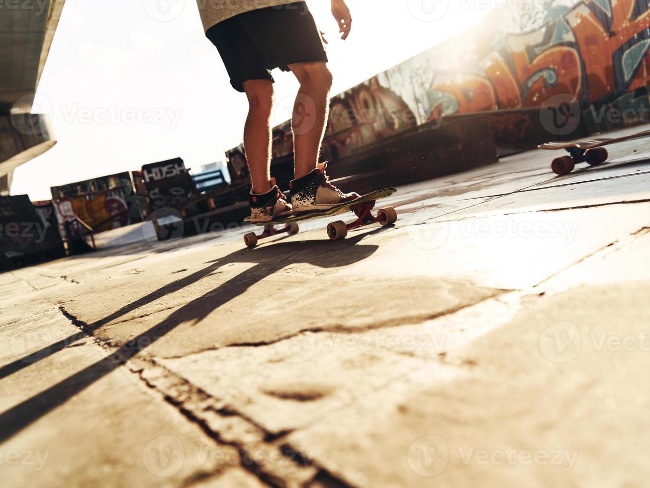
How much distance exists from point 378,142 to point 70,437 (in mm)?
9096

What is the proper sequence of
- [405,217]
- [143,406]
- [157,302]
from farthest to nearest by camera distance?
[405,217] → [157,302] → [143,406]

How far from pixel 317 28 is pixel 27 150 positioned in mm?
17031

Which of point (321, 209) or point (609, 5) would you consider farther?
point (609, 5)

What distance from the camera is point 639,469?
0.38m

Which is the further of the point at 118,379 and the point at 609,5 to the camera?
the point at 609,5

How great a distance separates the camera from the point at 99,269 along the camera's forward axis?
4.23 metres

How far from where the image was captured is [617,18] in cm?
820

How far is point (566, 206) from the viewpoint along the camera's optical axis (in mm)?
1610

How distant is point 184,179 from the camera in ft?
43.8

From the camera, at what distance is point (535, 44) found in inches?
378

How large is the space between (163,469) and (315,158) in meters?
1.84

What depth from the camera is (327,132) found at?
15546 millimetres

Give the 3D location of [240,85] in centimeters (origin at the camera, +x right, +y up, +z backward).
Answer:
(-47, 88, -242)

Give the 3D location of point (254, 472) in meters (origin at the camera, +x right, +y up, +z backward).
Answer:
(-0.08, -0.25, -0.47)

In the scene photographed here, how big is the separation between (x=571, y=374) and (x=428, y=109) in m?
13.1

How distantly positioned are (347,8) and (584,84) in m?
8.60

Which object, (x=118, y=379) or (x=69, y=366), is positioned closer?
(x=118, y=379)

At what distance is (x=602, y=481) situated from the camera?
1.24 feet

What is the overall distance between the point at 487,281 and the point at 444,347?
0.33 metres

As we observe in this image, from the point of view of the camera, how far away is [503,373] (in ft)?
1.88

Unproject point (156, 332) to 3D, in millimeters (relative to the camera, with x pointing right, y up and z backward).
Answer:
(-442, -232, -1141)

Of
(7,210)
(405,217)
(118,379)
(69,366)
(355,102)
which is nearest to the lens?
(118,379)
